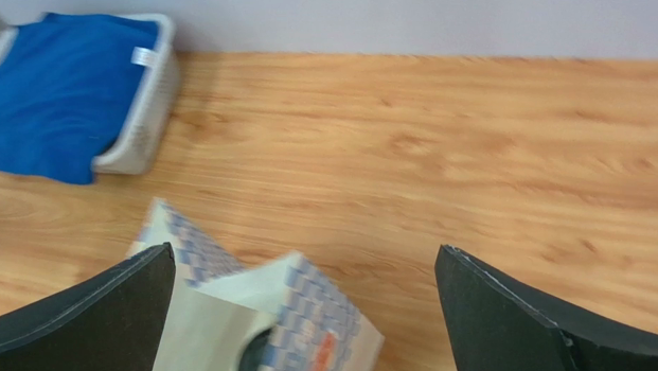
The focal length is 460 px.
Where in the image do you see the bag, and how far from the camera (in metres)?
(309, 340), 0.303 metres

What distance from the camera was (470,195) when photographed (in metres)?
0.57

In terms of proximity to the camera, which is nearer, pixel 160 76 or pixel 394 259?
pixel 394 259

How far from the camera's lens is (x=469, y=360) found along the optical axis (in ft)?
0.39

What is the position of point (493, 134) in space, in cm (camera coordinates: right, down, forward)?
(21.0, -6.5, 60.0)

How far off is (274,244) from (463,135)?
11.23 inches

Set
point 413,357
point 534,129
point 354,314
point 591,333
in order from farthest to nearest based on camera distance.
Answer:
point 534,129 > point 413,357 > point 354,314 > point 591,333

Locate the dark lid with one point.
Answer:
(253, 365)

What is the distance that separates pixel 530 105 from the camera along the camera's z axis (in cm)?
60.8

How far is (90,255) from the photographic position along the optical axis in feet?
2.12

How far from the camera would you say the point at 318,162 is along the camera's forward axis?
0.64m

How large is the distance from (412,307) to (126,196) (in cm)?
45.3

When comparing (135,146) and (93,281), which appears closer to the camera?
(93,281)

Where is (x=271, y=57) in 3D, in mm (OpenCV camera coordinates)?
(-94, -207, 747)

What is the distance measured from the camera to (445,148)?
0.60 metres

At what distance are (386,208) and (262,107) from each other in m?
0.26

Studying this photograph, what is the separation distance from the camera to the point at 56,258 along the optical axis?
2.159 ft

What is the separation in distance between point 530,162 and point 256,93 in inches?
15.97

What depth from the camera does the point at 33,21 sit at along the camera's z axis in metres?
0.82
